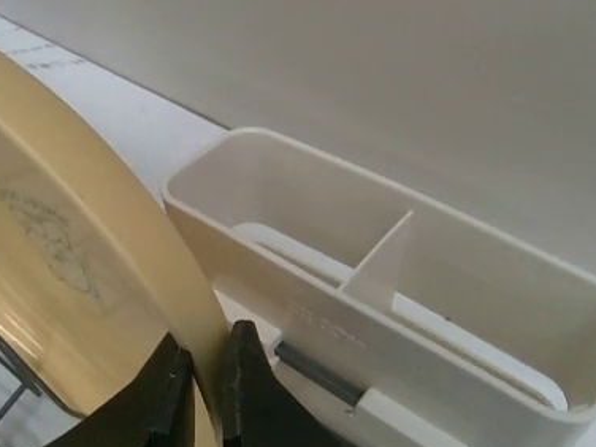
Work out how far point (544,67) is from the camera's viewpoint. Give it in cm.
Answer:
19.8 centimetres
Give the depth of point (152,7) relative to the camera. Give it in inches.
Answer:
12.7 inches
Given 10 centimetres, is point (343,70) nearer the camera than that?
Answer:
No
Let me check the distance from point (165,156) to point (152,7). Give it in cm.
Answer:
9.2 centimetres
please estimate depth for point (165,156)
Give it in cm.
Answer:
38.1 centimetres
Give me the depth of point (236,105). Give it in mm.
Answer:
350 millimetres
